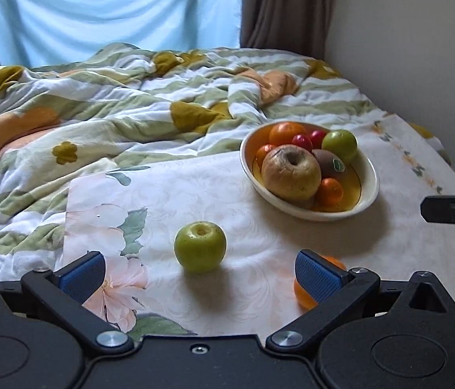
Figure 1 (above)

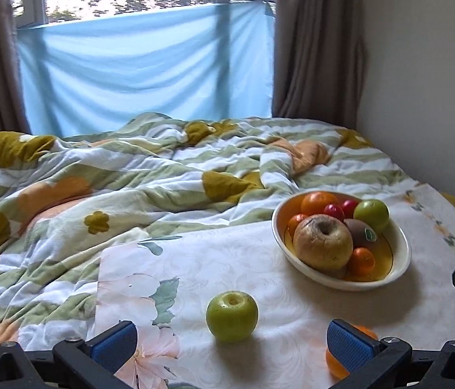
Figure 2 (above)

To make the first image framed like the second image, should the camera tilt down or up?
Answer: up
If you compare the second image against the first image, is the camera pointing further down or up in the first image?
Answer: down
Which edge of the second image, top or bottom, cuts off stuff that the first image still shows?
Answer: bottom
